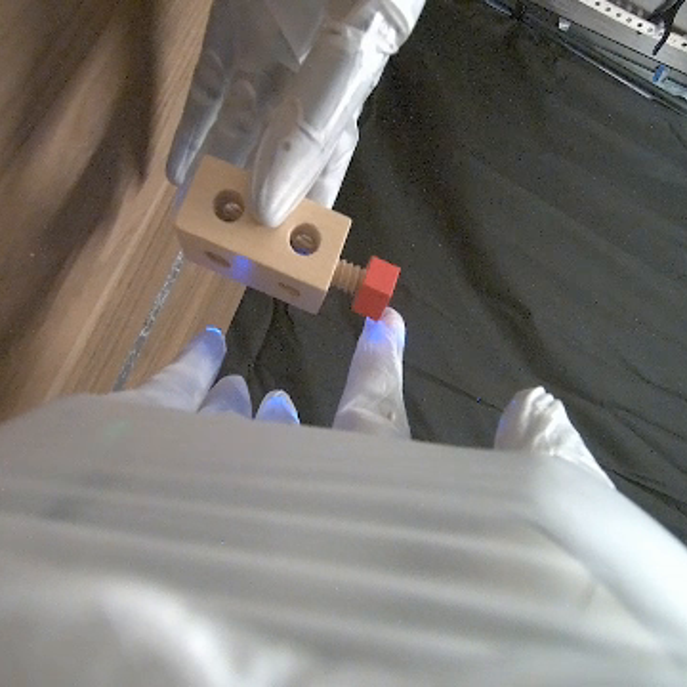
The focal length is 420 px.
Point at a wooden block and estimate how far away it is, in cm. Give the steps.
Position in the image: (281, 260)
Edges: (184, 201), (334, 267)
Apparent size = √((334 - 184)² + (267 - 201)²) = 164 px
Physical size ≈ 5.7 cm
Distance = focal length × physical size / apparent size = 420 × 5.7 / 164 = 14.6 cm
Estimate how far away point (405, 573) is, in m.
0.06
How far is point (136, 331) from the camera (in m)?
0.33
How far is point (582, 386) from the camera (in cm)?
69.0
